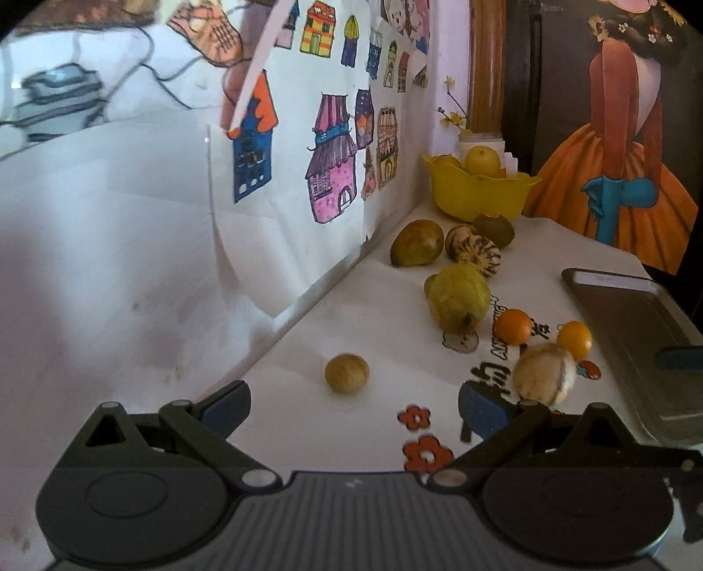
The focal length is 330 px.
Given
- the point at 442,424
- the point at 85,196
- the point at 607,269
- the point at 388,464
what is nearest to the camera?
the point at 85,196

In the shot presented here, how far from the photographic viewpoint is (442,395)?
213 millimetres

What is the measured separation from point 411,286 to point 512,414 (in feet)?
0.826

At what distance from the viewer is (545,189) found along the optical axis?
731 mm

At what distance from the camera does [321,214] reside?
0.857 feet

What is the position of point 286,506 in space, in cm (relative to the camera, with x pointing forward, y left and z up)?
(5.0, 1.2, -3.7)

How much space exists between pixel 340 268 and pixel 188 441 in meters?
0.281

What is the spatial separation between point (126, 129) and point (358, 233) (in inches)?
9.67

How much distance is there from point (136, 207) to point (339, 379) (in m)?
0.151

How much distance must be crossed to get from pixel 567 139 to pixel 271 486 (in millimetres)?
938

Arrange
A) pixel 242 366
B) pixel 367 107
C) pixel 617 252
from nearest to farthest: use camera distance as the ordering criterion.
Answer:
pixel 242 366
pixel 367 107
pixel 617 252

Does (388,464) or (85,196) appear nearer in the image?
(85,196)

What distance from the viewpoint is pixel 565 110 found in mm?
595

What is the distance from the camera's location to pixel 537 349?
7.78 inches

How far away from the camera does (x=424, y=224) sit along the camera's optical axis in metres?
0.362

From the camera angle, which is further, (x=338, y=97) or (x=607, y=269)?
(x=607, y=269)

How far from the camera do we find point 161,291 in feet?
0.476

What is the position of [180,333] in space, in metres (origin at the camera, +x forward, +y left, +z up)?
(0.163, 0.096, -0.016)

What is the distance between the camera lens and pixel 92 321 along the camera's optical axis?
109mm

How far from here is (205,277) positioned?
17.2cm

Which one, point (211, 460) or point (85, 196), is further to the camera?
point (85, 196)

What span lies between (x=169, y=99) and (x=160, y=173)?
0.037 m

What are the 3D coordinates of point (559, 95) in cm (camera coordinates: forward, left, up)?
(57.9, -52.6, 53.5)
